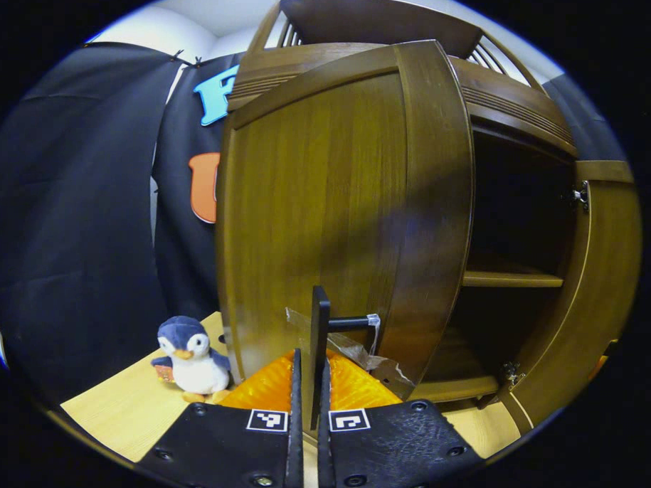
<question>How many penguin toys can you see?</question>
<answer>There is one penguin toy.</answer>
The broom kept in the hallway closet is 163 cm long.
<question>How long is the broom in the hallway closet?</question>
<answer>The broom in the hallway closet is 163 cm long.</answer>
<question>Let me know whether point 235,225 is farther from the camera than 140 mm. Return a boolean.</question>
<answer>True</answer>
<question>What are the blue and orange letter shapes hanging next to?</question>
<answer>They are next to the wooden cabinet, against the black cloth on its left.</answer>
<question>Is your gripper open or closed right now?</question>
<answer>My gripper is closed, or nearly so, around the black handle of the cabinet door.</answer>
